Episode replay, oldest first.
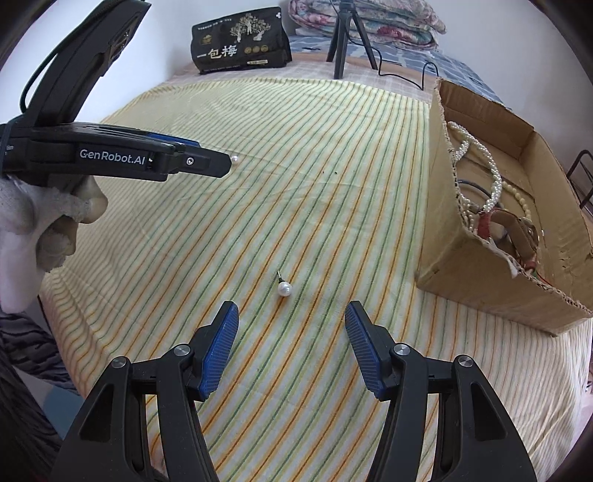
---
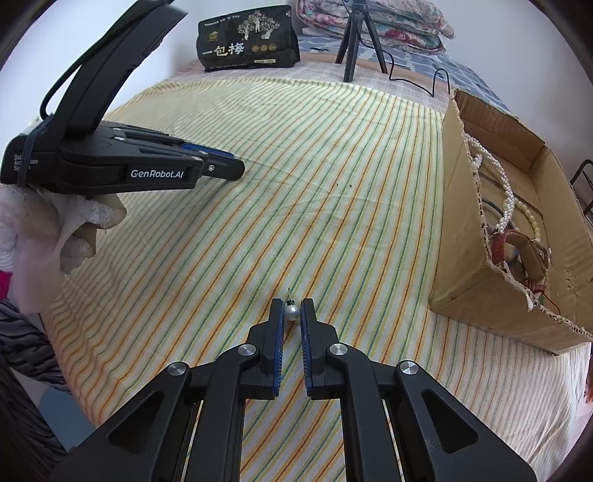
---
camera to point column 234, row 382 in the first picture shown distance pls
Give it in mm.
108 mm
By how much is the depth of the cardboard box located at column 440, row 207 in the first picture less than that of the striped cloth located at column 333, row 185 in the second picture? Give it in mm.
62 mm
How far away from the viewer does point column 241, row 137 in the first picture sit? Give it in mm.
219 mm
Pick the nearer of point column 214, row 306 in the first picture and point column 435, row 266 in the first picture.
point column 435, row 266 in the first picture
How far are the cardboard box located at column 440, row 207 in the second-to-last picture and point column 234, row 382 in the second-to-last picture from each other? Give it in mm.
152 mm
